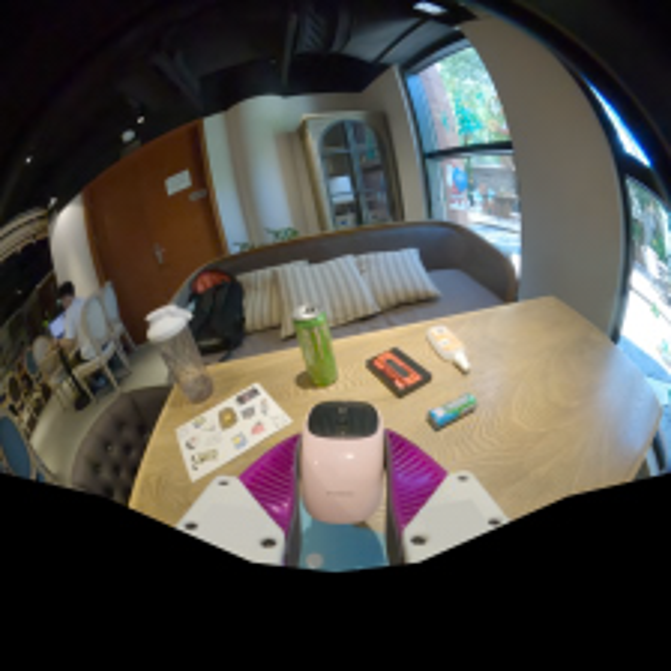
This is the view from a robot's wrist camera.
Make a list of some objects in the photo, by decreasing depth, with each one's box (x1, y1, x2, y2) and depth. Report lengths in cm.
1. glass door cabinet: [300, 114, 401, 231], 213.4 cm
2. striped pillow: [237, 261, 309, 333], 131.4 cm
3. gray sofa: [174, 222, 518, 359], 129.6 cm
4. striped pillow: [276, 255, 380, 338], 126.0 cm
5. striped pillow: [356, 249, 440, 312], 124.5 cm
6. black backpack: [189, 270, 246, 359], 118.9 cm
7. white glue bottle: [428, 327, 470, 374], 51.6 cm
8. black orange cassette tape: [365, 347, 431, 398], 48.2 cm
9. white sticker sheet: [177, 383, 291, 482], 46.2 cm
10. green soda can: [294, 306, 338, 386], 43.2 cm
11. clear plastic bottle: [147, 306, 213, 404], 42.3 cm
12. teal battery: [428, 392, 476, 428], 36.6 cm

